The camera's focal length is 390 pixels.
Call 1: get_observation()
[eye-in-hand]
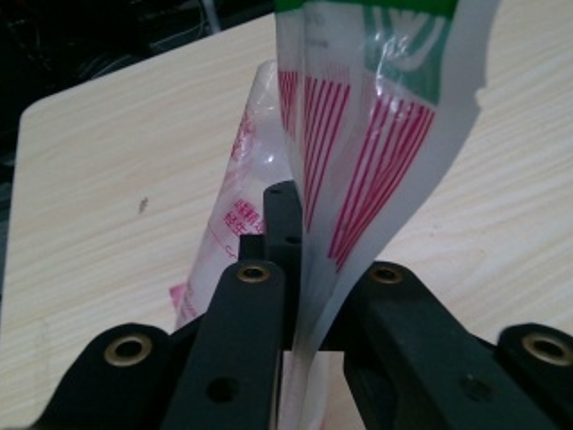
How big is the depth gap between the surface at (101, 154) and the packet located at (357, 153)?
Around 27.1 cm
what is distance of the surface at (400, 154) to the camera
Around 6.4 cm
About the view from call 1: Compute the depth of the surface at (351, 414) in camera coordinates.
Around 19.0 cm
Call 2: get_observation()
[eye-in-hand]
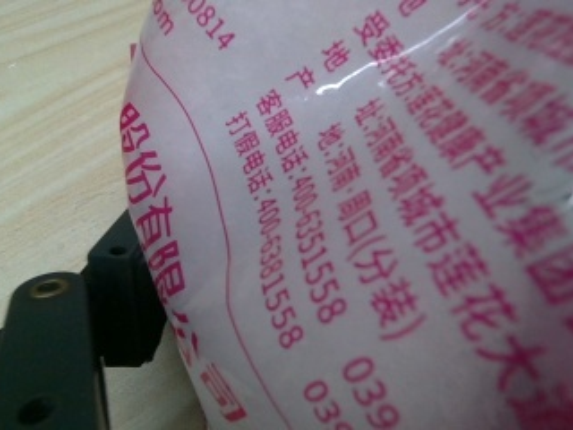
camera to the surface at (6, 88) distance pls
Around 13.2 cm
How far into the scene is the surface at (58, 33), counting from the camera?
Around 14.6 cm
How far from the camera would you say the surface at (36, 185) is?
Around 11.5 cm
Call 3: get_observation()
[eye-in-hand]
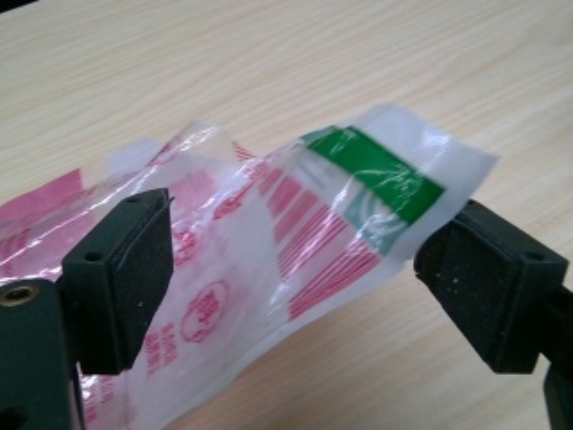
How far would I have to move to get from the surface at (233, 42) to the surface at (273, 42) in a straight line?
Around 3.2 cm
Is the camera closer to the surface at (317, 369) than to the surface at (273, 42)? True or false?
True
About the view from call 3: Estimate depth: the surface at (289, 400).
Around 14.6 cm
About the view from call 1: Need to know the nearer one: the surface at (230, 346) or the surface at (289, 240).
The surface at (230, 346)
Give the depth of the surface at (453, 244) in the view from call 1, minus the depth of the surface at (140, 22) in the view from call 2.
8.7 cm
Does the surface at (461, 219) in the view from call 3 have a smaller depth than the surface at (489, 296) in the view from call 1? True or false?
True
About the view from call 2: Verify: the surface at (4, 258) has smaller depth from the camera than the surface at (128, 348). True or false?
False
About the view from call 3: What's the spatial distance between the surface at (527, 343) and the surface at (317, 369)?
Around 9.3 cm
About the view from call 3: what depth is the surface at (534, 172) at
Around 19.8 cm
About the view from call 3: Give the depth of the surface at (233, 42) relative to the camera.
Around 30.0 cm
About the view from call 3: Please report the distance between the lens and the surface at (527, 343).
Around 7.3 cm
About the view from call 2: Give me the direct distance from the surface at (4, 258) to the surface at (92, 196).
Around 2.9 cm
